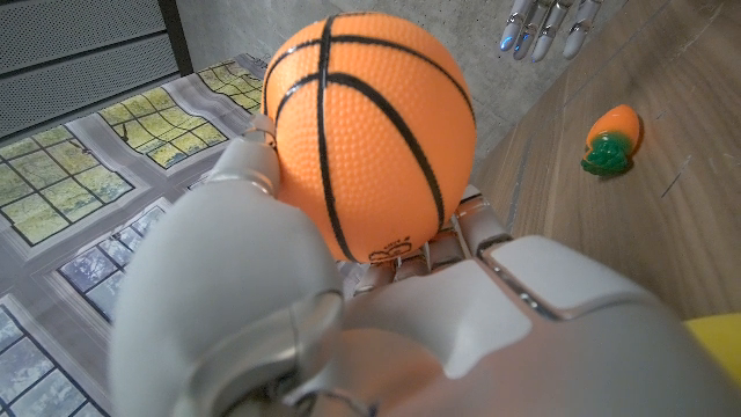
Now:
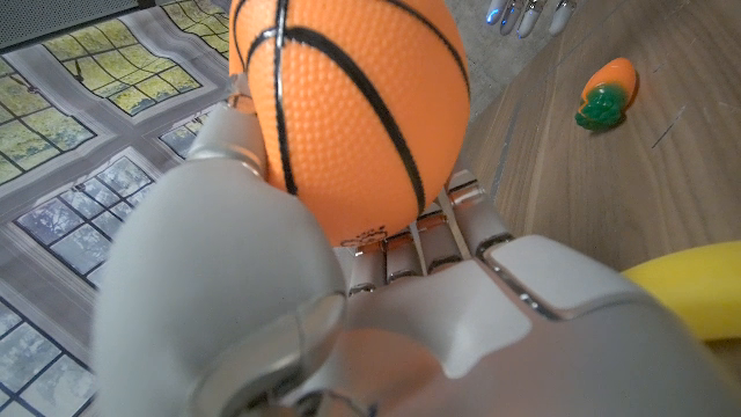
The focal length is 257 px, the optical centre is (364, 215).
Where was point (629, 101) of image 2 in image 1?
[634, 147]
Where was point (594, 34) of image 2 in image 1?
[597, 77]
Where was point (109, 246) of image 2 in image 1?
hidden
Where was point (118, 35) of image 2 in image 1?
[160, 100]
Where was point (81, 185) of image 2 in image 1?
[117, 234]
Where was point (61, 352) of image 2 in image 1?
[86, 400]
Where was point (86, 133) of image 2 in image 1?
[125, 186]
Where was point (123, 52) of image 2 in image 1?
[163, 114]
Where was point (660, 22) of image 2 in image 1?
[659, 69]
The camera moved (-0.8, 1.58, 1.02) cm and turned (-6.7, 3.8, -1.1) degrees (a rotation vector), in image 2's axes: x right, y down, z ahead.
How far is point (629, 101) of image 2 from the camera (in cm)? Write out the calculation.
Same point in image 1: (634, 147)
Lens distortion: small, but non-square pixels can throw off triangulation
Estimated depth: about 25.2 cm
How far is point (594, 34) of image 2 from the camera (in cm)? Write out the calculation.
Same point in image 1: (597, 77)
Lens distortion: small, but non-square pixels can throw off triangulation
Estimated depth: about 42.9 cm
